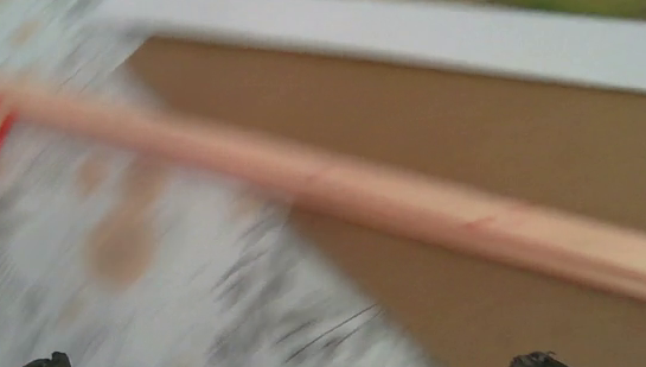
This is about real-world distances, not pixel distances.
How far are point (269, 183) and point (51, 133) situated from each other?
6.43 inches

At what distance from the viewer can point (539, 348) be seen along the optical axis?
21.9 centimetres

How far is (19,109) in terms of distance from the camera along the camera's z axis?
12.77 inches

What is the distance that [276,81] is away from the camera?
29.3 cm

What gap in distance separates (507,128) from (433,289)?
0.278 feet

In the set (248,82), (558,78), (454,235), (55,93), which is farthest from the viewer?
(55,93)

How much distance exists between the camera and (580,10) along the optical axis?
0.269m

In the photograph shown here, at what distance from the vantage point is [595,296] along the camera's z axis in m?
0.221

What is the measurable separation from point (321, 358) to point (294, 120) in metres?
0.124

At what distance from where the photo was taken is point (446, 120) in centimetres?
26.2

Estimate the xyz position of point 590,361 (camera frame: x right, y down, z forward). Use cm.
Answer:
(10.7, 7.2, 21.3)

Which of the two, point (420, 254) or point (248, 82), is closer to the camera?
point (420, 254)

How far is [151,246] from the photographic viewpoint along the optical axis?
278 millimetres

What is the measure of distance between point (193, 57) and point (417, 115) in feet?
0.473

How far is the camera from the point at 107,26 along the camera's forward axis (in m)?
0.348

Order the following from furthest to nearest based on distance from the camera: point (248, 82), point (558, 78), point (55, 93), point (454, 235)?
point (55, 93) > point (248, 82) > point (558, 78) > point (454, 235)

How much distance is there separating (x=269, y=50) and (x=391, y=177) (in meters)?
0.117

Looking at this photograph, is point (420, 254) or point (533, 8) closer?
point (420, 254)

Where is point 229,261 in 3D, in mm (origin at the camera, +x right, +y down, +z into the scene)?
(-49, 41, 266)

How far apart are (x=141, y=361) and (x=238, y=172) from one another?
0.365ft

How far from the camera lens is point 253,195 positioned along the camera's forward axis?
276mm

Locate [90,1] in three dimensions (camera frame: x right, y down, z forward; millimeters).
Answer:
(-168, -131, 360)
